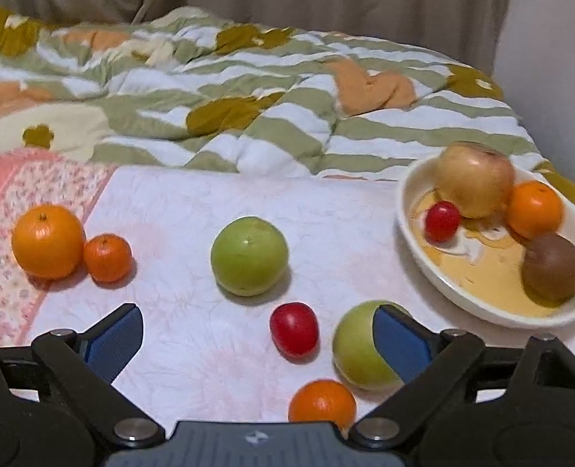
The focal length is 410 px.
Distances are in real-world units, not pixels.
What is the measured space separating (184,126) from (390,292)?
58.3cm

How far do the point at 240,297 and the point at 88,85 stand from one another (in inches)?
32.22

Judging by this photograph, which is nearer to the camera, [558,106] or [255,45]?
[558,106]

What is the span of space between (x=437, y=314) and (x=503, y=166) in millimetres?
139

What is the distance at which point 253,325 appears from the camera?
270mm

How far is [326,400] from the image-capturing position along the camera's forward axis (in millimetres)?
203

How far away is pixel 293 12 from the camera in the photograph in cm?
130.5

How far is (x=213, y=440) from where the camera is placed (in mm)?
56

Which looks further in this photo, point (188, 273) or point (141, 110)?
point (141, 110)

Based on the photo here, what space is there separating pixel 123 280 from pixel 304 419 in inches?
6.59

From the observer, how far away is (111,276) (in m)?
0.273

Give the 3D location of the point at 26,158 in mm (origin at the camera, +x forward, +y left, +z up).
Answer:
(379, 283, 79)

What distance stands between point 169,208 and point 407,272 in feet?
0.666

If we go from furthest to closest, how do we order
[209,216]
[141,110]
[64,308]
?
1. [141,110]
2. [209,216]
3. [64,308]

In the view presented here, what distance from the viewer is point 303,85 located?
0.821 meters

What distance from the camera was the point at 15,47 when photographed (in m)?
0.829

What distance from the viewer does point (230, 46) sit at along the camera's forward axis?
1062 millimetres

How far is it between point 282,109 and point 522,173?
18.85 inches

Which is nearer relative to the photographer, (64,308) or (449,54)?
(64,308)

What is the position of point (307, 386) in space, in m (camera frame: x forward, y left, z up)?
(0.214, -0.012, -0.083)

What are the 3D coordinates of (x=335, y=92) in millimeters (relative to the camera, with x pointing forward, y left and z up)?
(828, -104, 293)

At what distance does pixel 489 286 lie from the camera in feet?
0.975

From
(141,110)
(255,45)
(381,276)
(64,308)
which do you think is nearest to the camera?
(64,308)
